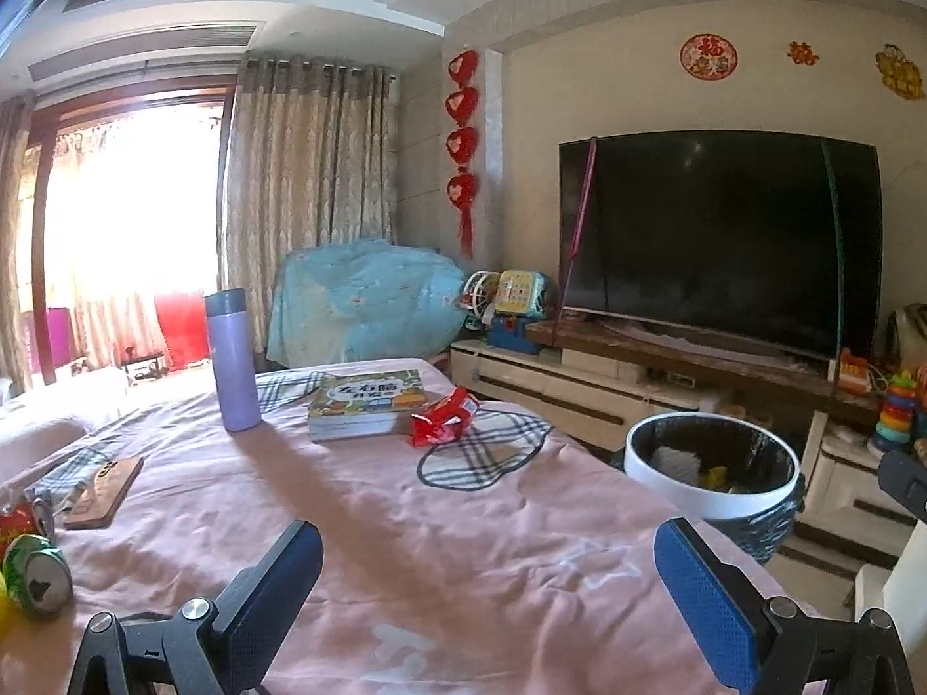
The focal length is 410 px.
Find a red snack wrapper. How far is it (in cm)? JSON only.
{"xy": [444, 420], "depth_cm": 43.1}
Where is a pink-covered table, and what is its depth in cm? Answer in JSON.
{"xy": [483, 613], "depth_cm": 22.8}
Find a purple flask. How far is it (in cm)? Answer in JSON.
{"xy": [233, 360], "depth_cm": 46.1}
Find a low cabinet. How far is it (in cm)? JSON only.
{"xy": [601, 390], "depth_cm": 130.2}
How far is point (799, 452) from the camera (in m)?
1.026
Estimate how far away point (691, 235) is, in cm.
112.5
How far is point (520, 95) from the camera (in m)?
1.588
